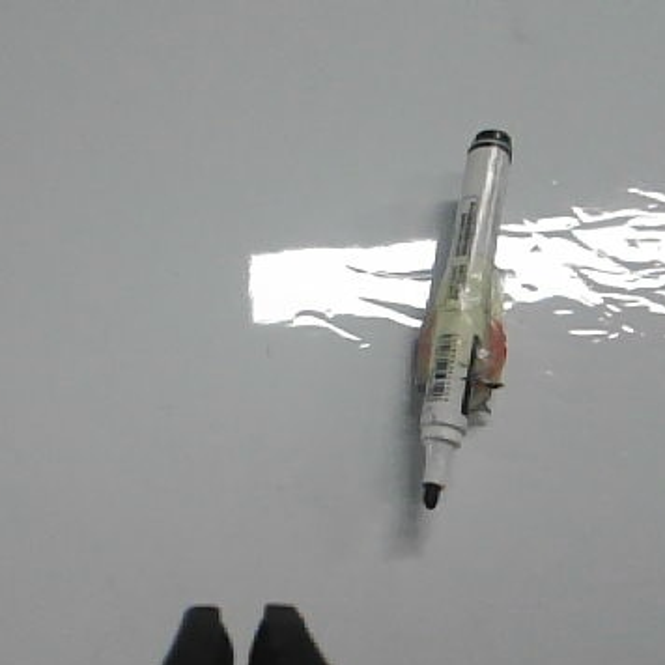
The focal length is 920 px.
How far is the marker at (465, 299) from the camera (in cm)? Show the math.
Physical span ≈ 11.7 cm
Opposite edges: (451, 465), (479, 134)
Span in pixels = √((479 − 451)² + (465 − 134)²) = 332 px
Depth = focal length × physical span / span in pixels = 920 × 11.7 / 332 = 32.4 cm
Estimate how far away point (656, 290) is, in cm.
33.3
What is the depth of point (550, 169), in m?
0.350
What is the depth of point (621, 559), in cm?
29.9
